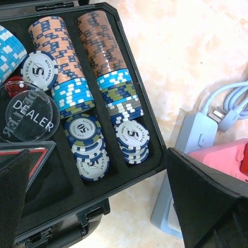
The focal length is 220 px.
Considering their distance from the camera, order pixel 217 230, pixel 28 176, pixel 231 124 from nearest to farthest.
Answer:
1. pixel 217 230
2. pixel 28 176
3. pixel 231 124

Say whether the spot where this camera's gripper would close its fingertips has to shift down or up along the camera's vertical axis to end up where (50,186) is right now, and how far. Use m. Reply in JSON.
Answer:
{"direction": "down", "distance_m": 0.043}

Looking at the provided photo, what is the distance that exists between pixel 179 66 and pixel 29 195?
28.9 centimetres

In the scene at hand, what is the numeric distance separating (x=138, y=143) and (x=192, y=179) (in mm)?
139

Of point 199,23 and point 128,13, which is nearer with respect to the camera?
point 128,13

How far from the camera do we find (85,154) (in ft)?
0.745

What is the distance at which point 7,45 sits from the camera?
0.602ft

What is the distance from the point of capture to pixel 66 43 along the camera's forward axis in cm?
21.7

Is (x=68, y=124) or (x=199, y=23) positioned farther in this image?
(x=199, y=23)

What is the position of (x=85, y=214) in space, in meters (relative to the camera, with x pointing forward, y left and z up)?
(0.223, 0.040, -0.092)

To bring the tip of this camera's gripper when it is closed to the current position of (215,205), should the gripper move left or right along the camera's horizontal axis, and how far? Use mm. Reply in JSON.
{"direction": "right", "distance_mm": 52}

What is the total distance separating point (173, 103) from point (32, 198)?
24.2cm

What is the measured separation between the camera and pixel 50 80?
20.8 centimetres

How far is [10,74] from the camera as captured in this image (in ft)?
0.690

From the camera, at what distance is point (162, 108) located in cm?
34.3

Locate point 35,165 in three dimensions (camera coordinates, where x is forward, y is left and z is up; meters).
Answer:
(0.206, 0.085, -0.040)

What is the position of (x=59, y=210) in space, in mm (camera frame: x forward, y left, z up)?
(207, 62, -83)

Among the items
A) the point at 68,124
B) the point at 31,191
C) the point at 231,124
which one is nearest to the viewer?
the point at 31,191

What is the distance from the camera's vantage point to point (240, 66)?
0.425 metres

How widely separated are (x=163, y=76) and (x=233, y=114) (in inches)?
4.76

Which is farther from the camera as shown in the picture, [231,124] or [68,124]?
[231,124]

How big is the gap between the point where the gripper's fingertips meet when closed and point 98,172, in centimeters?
10.0

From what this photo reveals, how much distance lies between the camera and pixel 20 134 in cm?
19.2

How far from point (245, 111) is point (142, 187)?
213 mm

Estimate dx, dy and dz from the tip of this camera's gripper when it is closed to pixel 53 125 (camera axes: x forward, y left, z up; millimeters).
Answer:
(61, 52, 18)

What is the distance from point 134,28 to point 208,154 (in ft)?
0.680

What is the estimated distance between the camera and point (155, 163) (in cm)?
26.3
